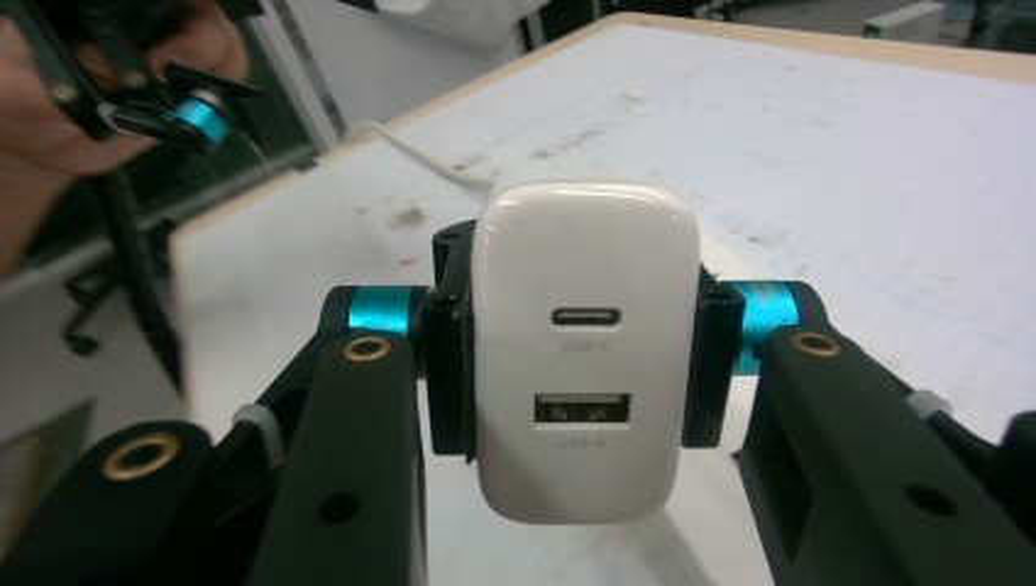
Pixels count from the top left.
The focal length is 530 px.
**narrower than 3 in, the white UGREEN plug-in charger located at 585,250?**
yes

